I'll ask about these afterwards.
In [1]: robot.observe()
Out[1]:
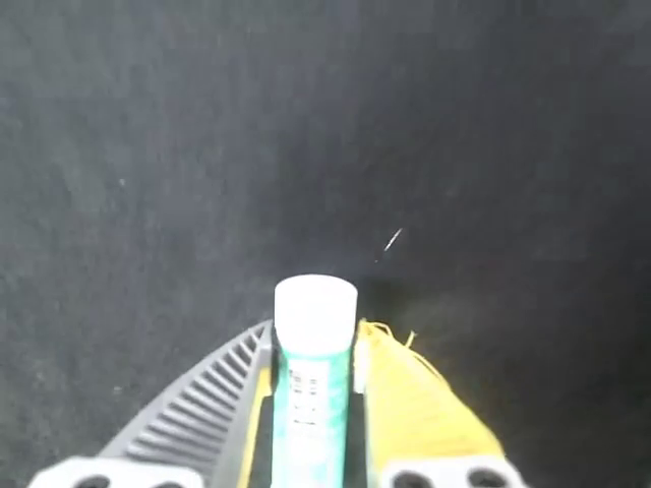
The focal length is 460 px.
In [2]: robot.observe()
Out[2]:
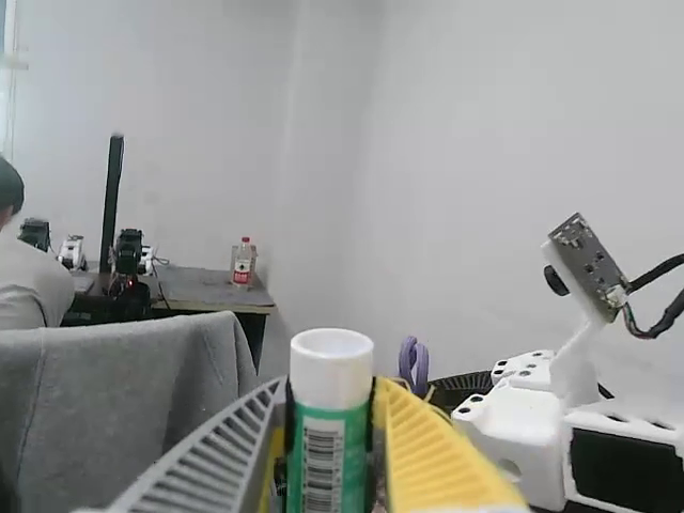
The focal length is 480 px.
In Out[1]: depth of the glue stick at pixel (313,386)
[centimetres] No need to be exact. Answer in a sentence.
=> Looking through the camera, the glue stick at pixel (313,386) is about 13cm away.
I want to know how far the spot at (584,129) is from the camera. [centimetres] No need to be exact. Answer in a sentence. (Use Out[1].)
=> From where the picture was taken, the spot at (584,129) is about 13cm away.
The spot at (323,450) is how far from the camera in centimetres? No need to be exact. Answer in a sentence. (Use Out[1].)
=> The camera sees the spot at (323,450) at a depth of 13cm.
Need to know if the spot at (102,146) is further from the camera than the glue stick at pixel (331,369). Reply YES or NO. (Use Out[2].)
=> YES.
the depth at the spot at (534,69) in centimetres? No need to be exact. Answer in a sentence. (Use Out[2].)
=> The depth of the spot at (534,69) is 108cm.
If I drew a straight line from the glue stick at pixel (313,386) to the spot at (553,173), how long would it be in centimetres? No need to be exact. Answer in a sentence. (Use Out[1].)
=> A straight line from the glue stick at pixel (313,386) to the spot at (553,173) would be 9cm long.
